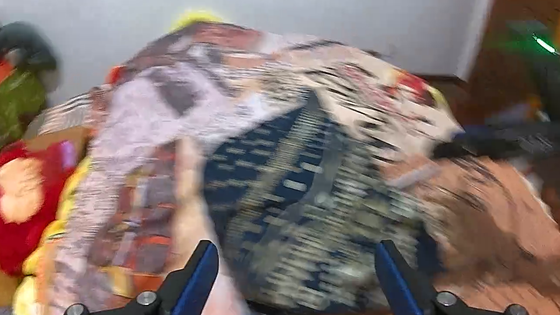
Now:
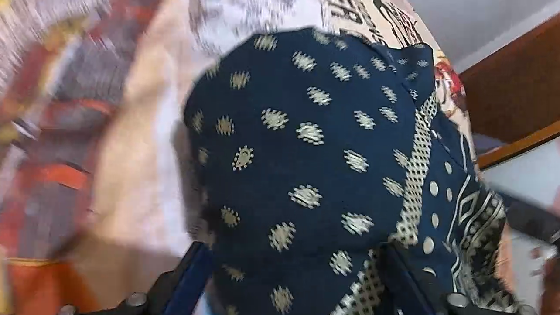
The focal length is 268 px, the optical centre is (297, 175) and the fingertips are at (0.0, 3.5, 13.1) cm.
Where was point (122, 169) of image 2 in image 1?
[185, 232]
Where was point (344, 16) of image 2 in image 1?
[277, 102]
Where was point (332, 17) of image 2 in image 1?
[270, 106]
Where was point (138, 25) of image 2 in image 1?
[172, 162]
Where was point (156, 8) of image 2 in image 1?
[178, 149]
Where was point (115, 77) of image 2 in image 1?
[171, 191]
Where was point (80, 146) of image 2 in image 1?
[163, 226]
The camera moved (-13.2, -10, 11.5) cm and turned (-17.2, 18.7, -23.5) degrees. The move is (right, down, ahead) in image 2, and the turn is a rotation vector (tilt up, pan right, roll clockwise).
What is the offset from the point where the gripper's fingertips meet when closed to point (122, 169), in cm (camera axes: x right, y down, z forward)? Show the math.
Same point in image 1: (185, 232)
Lens distortion: significant, but it mostly cancels in the depth
Without the rotation = (185, 232) rotated by (17.2, -18.7, 23.5) degrees = (61, 73)
Parallax in y = 73 − 169 = -96 px
Pixels from centre = 73 − 175 = -102 px
Depth = (focal length × move down − pixels from centre × move ahead) ÷ parallax = (268 × (-10) − (-102) × 11.5) ÷ (-96) = (-2680 − (-1173)) ÷ (-96) = -1507 ÷ (-96) = 15.7 cm
Right of the camera ≈ -12.1 cm
Down from the camera ≈ -0.4 cm
Offset = (right, down, depth) − fingertips = (-12.1, -0.4, 15.7) − (0.0, 3.5, 13.1) = (-12.1, -3.9, 2.6) cm
Between the fingers? no
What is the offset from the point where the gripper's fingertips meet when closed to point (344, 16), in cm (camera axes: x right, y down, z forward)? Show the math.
Same point in image 1: (277, 102)
Lens distortion: significant, but it mostly cancels in the depth
Without the rotation = (277, 102) rotated by (17.2, -18.7, 23.5) degrees = (233, -25)
Parallax in x = 233 − 344 = -111 px
Pixels from centre = 233 − 297 = -64 px
Depth = (focal length × move right − pixels from centre × move ahead) ÷ parallax = (268 × (-13.2) − (-64) × 11.5) ÷ (-111) = (-3537.6 − (-736)) ÷ (-111) = -2801.6 ÷ (-111) = 25.2 cm
Right of the camera ≈ 5.2 cm
Down from the camera ≈ -17.5 cm
Offset = (right, down, depth) − fingertips = (5.2, -17.5, 25.2) − (0.0, 3.5, 13.1) = (5.2, -21.0, 12.1) cm
Between the fingers? no
